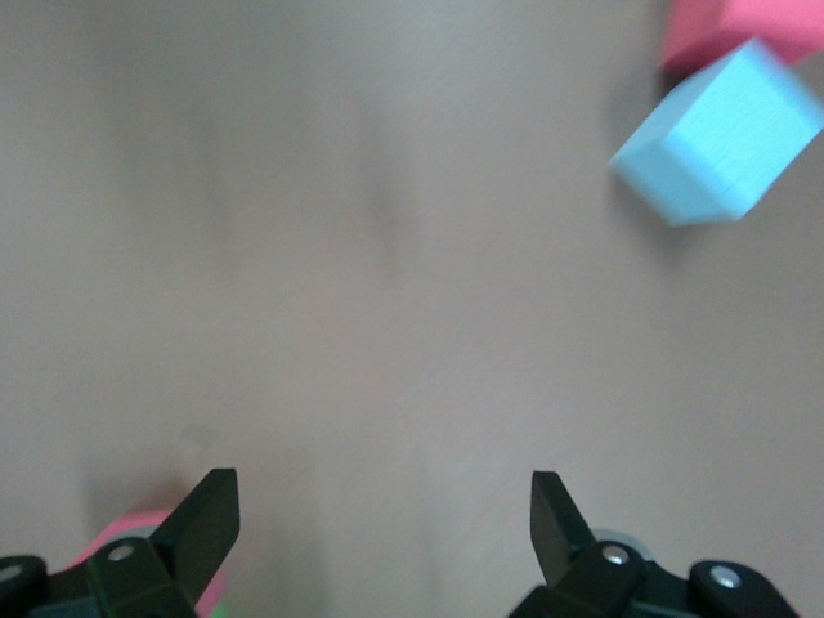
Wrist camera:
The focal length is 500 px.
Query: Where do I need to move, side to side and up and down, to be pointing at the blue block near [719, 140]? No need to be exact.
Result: 0.16 meters to the right / 0.14 meters up
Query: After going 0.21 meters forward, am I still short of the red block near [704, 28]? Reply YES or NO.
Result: NO
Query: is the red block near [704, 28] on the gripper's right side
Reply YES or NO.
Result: YES
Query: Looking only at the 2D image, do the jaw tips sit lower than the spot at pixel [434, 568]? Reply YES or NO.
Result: NO
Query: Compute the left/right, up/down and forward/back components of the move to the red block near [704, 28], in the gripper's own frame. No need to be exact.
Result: 0.16 meters to the right / 0.20 meters up / 0.12 meters forward
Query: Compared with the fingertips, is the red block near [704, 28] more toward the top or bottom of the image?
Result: top
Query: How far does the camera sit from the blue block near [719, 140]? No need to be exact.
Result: 0.25 meters
